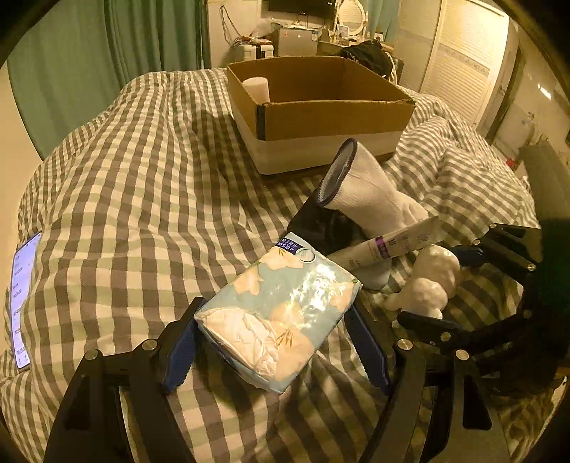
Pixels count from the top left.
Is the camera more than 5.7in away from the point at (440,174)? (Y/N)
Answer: Y
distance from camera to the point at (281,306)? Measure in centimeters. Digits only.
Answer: 9
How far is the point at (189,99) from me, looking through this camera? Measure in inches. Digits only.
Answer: 12
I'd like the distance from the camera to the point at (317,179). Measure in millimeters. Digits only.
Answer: 266
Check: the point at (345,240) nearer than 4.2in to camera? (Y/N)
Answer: N
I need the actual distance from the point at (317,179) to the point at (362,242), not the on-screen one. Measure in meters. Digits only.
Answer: 0.11
